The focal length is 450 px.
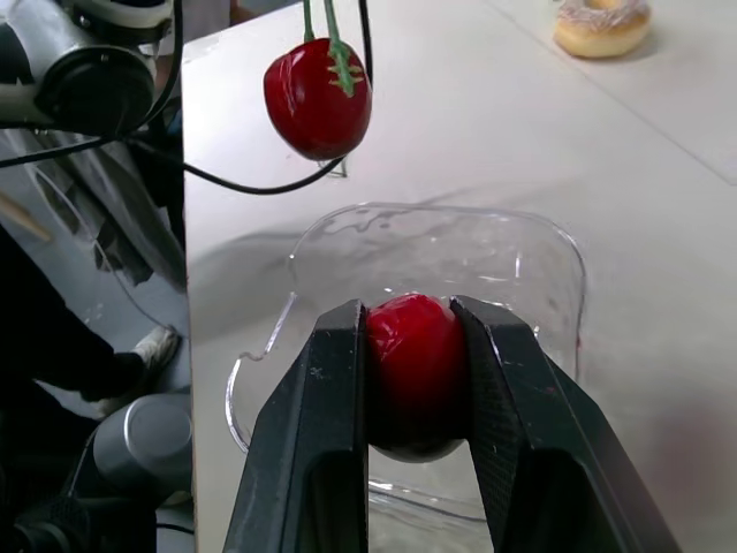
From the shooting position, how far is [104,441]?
1.277ft

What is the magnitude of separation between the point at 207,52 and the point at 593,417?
685mm

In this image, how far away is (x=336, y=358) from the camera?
7.0 cm

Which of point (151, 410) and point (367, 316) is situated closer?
point (367, 316)

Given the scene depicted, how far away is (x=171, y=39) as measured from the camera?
31.3cm

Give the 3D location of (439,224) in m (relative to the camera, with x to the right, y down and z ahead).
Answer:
(0.053, -0.040, 0.336)

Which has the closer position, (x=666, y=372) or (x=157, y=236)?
(x=666, y=372)

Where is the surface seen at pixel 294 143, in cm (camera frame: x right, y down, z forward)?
(-1.9, -3.4, 11.5)

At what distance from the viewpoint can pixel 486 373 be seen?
7.2cm

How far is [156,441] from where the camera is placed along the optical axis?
0.397 metres

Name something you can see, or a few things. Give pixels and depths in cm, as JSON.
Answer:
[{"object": "single cherry", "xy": [415, 366], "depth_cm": 7.7}]

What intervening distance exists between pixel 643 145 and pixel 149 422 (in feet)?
1.537

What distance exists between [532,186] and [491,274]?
3.52 inches

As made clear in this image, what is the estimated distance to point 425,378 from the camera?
77 mm

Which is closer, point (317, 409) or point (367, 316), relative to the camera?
point (317, 409)

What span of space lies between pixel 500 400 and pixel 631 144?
350mm

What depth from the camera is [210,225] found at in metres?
0.396

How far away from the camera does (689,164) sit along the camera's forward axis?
31.6cm
